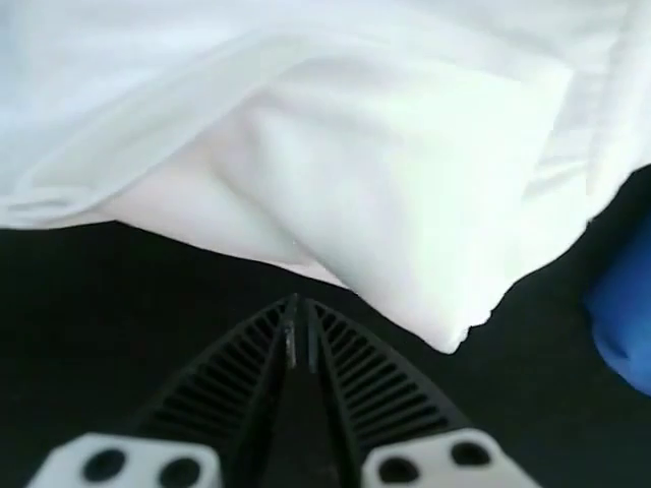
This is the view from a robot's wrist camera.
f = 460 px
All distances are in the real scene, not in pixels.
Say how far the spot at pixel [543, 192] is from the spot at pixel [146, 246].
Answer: approx 136 mm
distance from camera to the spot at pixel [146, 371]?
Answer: It's about 197 mm away.
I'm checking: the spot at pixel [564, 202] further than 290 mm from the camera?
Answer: No
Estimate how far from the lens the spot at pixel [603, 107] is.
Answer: 136 mm, roughly.
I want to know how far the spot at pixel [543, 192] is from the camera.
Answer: About 146 mm.
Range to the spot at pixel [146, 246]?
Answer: Close to 167 mm.
